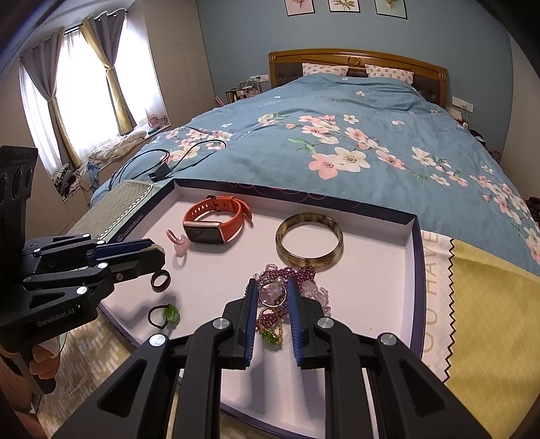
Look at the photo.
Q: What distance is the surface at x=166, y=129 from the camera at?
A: The camera is 198.5 cm from the surface at x=166, y=129.
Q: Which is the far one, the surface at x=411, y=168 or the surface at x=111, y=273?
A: I think the surface at x=411, y=168.
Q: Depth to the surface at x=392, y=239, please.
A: Roughly 17.8 cm.
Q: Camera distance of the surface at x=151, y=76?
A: About 153.2 cm from the camera.
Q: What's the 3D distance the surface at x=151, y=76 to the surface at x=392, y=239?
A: My estimate is 267.8 cm.
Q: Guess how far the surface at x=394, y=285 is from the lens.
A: The surface at x=394, y=285 sits about 14.9 cm away.
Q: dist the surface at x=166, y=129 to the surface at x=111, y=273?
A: Roughly 251.6 cm in a straight line.
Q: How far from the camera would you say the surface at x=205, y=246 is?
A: About 20.6 cm from the camera.
